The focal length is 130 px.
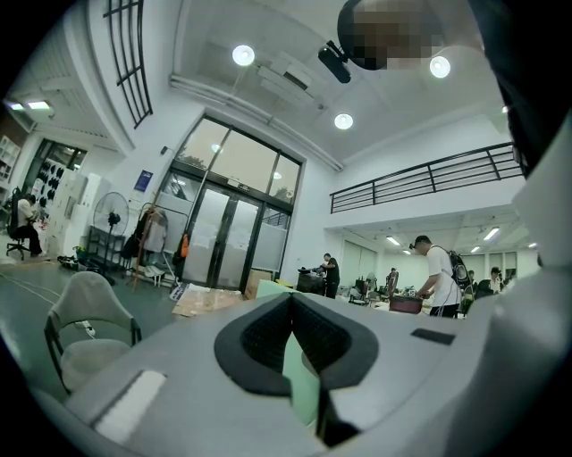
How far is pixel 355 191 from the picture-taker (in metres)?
3.685

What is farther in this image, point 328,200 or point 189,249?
point 328,200

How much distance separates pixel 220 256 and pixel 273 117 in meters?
3.786

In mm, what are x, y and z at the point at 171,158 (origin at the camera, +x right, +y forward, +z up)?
(-2567, 2228, 1520)

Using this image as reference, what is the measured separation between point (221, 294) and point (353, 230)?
4.520 metres

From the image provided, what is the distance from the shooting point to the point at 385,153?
312.0 cm

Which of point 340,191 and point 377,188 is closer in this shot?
point 377,188

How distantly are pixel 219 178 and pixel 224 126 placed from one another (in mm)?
1747

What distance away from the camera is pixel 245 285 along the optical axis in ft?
9.995

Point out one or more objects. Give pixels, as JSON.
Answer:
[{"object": "folder", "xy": [301, 378]}]

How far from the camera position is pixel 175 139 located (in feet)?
7.171

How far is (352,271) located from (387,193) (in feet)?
10.964

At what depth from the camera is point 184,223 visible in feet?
7.958

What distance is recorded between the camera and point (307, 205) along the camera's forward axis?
391.5 cm

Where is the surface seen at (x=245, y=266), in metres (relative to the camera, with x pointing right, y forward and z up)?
(-1.026, 3.112, -0.953)

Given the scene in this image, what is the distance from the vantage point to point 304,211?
3.833 meters

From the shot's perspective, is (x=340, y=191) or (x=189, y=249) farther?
(x=340, y=191)

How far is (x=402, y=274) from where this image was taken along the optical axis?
5.015 m
